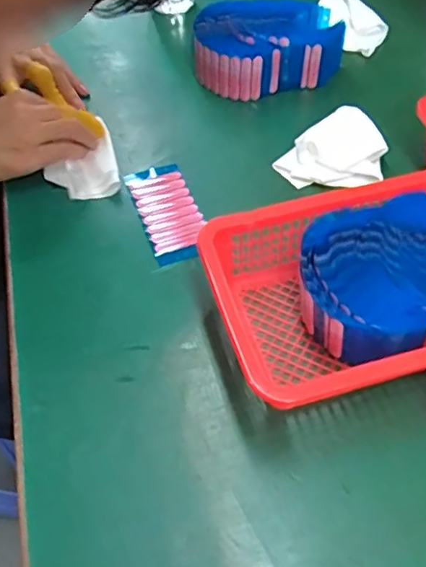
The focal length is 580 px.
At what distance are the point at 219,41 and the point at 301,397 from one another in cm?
41.6

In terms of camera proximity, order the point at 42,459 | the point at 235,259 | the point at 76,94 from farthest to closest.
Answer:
the point at 76,94 → the point at 235,259 → the point at 42,459

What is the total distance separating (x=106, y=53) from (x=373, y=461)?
1.787ft

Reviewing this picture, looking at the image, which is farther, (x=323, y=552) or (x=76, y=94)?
(x=76, y=94)

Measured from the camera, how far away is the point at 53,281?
487 millimetres

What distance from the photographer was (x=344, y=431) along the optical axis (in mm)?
403

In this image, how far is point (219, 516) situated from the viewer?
0.37 m

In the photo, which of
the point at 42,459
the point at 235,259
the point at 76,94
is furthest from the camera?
the point at 76,94

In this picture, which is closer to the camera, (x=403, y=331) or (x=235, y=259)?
(x=403, y=331)

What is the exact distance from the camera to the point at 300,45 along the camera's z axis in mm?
605

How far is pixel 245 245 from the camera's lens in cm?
45.3

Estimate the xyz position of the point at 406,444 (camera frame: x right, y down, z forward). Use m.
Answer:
(0.130, 0.108, 0.394)

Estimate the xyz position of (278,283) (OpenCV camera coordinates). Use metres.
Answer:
(0.054, 0.000, 0.476)

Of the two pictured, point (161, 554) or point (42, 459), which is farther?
point (42, 459)

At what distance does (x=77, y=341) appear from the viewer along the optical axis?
0.44 m

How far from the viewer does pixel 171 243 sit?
1.640 feet

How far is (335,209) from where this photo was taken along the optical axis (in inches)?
17.52

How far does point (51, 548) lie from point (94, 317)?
0.17m

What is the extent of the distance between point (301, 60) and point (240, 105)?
0.08 m

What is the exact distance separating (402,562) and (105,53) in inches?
23.70

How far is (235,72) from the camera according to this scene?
60.0 centimetres

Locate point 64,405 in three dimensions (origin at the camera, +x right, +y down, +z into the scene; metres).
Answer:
(-0.106, 0.087, 0.414)

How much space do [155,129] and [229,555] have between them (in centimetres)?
41.5
